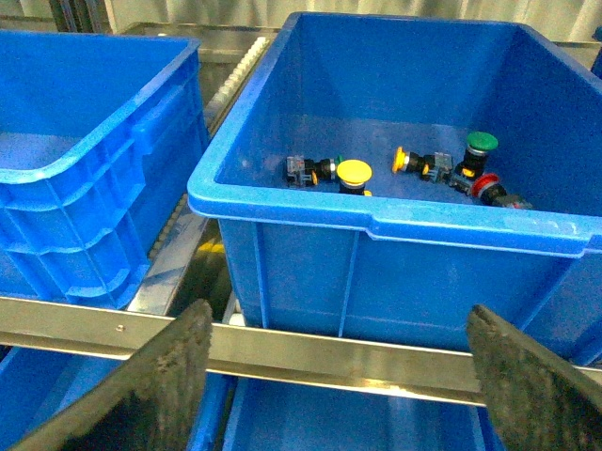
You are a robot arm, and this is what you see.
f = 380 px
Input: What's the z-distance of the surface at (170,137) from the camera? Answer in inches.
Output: That's 16.2 inches.
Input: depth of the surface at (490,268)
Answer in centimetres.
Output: 23.9 centimetres.
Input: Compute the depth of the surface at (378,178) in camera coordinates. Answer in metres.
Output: 0.532 metres, roughly.
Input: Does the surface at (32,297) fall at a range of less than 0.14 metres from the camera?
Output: no
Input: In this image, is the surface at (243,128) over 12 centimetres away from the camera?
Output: yes
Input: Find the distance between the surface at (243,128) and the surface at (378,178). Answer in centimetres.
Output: I'd say 28.5 centimetres.
